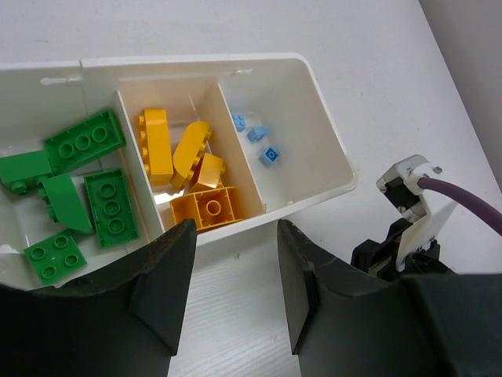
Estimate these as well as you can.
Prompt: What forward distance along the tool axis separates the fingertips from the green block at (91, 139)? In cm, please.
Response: 11.2

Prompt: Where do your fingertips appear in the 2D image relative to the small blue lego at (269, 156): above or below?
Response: below

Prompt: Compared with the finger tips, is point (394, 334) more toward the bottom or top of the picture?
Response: bottom

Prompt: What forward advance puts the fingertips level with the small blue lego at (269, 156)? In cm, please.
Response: 16.7

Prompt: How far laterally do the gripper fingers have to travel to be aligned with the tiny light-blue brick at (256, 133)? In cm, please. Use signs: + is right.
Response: +1.1

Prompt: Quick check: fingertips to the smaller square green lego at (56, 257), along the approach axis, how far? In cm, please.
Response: 2.4

